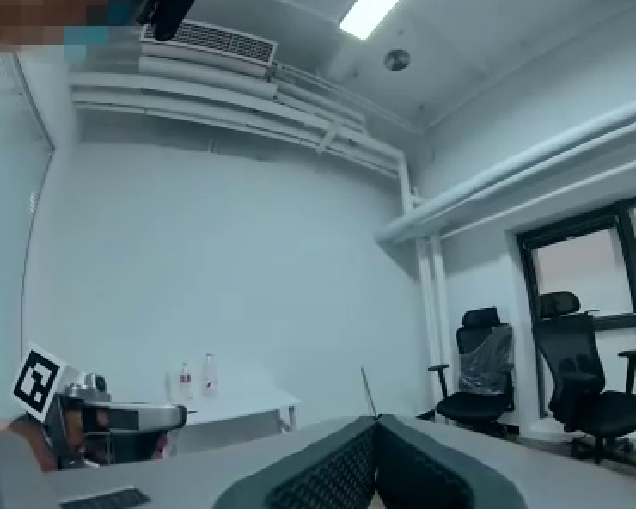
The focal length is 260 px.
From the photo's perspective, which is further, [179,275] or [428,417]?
[428,417]

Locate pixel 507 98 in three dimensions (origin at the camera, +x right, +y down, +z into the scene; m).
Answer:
(1.556, -1.435, 1.728)

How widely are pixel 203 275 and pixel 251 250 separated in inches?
16.38

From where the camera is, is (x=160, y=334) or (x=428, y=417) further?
(x=428, y=417)

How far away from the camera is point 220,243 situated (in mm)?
2007

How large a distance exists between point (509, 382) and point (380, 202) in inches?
87.82

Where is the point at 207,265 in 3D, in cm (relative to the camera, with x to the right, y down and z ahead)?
(-82.0, 7.1, 191.5)

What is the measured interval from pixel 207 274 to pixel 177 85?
1.34 metres

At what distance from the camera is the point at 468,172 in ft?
6.85

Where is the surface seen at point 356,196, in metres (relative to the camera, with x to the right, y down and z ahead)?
(0.396, -0.618, 2.733)

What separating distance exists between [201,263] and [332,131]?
1465 millimetres

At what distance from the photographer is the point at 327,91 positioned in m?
2.25

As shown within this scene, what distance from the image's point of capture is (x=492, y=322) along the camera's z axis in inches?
70.93

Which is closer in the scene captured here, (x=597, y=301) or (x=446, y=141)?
(x=597, y=301)

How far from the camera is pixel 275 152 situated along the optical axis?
246.2 centimetres

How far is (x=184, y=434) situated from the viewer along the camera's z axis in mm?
1487

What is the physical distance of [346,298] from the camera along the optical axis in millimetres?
2321

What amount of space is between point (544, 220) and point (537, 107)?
0.95 meters

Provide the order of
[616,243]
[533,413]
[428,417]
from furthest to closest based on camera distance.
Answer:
[428,417], [533,413], [616,243]

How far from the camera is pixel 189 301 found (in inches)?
70.47

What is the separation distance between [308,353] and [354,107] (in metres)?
2.33

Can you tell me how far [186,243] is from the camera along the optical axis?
1900 millimetres

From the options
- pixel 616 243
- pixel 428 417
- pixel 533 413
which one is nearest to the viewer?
pixel 616 243
